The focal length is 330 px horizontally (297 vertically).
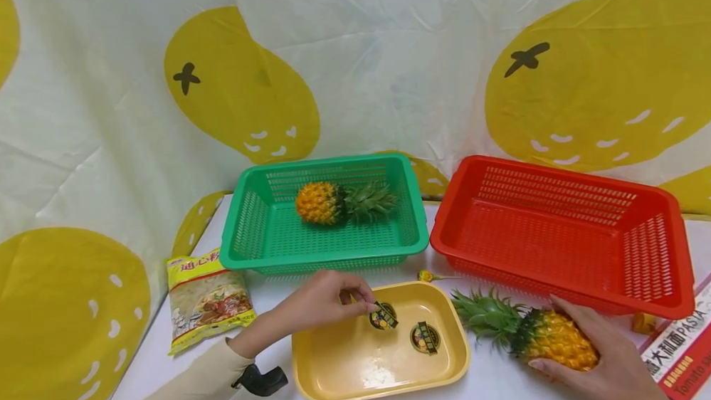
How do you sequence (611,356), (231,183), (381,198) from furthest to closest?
(231,183) > (381,198) > (611,356)

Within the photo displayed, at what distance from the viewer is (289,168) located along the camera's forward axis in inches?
27.85

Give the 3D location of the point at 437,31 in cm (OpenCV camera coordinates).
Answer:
(11.5, -26.1, 47.7)

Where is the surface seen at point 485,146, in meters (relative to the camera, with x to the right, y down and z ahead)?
(0.250, -0.113, 0.648)

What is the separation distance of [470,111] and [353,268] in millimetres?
364

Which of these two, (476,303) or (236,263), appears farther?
(236,263)

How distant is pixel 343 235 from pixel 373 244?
0.067 meters

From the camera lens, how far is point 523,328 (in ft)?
1.472

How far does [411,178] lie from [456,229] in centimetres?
13.5

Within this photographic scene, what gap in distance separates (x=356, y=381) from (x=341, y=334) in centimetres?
8.3

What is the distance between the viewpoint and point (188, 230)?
705mm

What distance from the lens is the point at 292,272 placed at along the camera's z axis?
613 millimetres

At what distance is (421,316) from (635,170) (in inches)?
18.05

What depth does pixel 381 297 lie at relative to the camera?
54.9 cm

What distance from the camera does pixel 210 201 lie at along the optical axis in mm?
768

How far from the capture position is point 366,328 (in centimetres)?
54.1

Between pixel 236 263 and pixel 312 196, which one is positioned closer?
pixel 236 263

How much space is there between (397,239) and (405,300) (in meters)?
0.150

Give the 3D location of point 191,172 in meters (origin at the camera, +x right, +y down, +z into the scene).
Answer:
(-0.337, -0.061, 0.686)

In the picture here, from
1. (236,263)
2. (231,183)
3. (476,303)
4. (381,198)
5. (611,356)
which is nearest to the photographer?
(611,356)

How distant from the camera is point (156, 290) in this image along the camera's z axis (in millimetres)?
607

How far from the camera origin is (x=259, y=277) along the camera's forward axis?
0.622 metres

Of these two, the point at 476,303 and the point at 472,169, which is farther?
the point at 472,169
